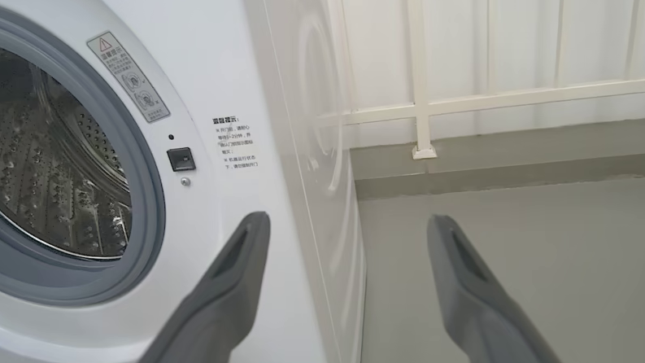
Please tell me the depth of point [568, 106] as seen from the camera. That's 1154 millimeters.
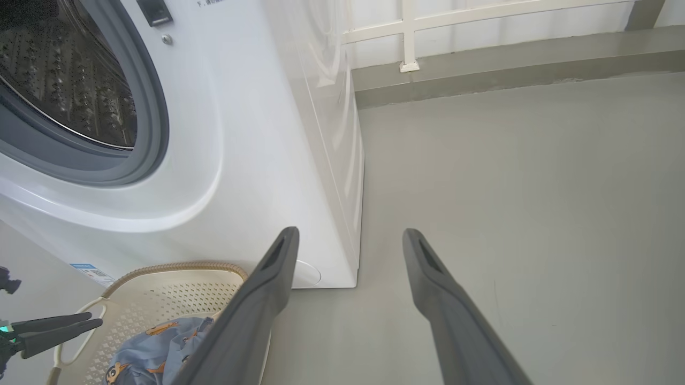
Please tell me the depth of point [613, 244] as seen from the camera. That's 442 millimeters.
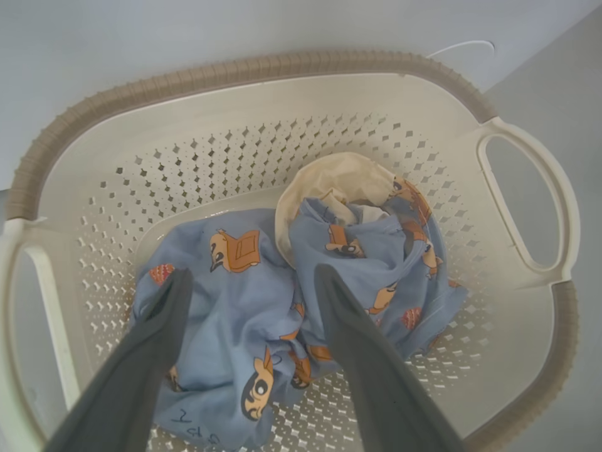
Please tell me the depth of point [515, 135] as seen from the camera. That's 201 millimeters.
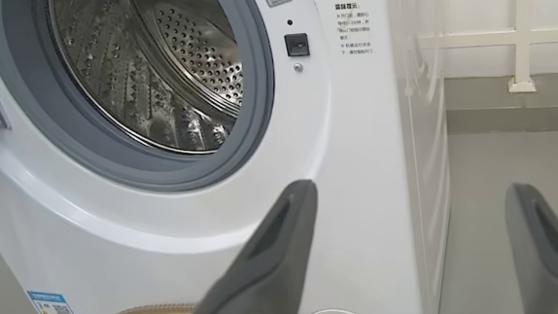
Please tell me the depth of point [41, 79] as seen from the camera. That's 632 millimeters.
